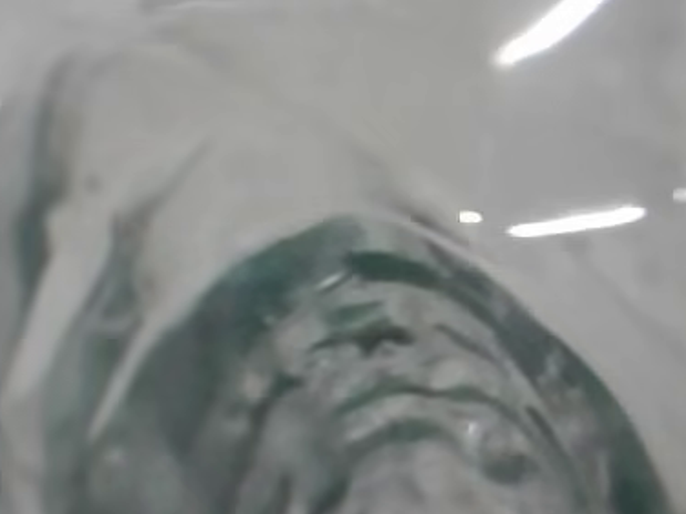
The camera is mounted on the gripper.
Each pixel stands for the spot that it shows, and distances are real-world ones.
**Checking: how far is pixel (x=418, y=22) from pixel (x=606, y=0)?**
7.7 centimetres.

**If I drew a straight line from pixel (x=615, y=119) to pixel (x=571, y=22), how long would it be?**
4.3 centimetres.

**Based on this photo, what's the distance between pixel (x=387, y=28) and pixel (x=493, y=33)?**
4.3 centimetres.

